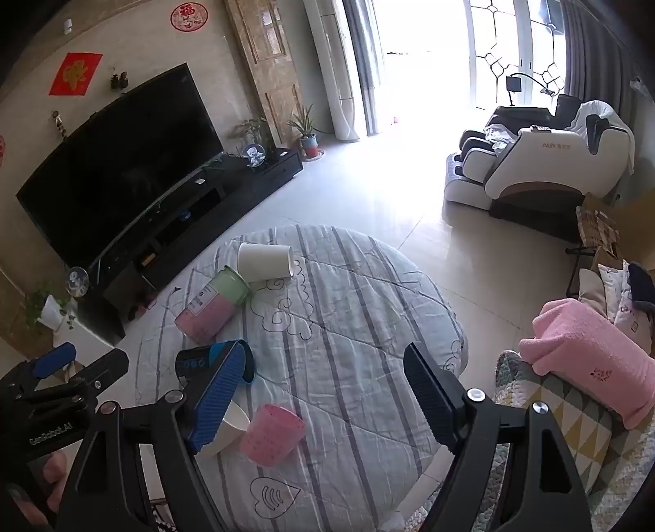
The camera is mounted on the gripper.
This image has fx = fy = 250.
<question>Which of the pink cup near (276, 429) or the TV leaves more empty space between itself and the bottom of the image?
(a) the TV
(b) the pink cup</question>
<answer>a</answer>
<question>Sweeping a sheet leftward across the whole view, which ends up covered last: the TV or the pink cup near (276, 429)?
(a) the pink cup
(b) the TV</question>
<answer>b</answer>
<question>To crop away whatever lies beyond the TV, on the side opposite the white paper cup near (258, 261), which edge of the image would you trim, left or right?
(a) left
(b) right</question>
<answer>a</answer>
<question>If the camera focused exactly on the pink cup near (276, 429), would the TV be blurred because it lies in front of the focus or behind the focus?
(a) in front of the focus
(b) behind the focus</question>
<answer>b</answer>
<question>If the camera were focused on the TV, would switching to the pink cup near (276, 429) mean focusing nearer?
(a) no
(b) yes</question>
<answer>b</answer>
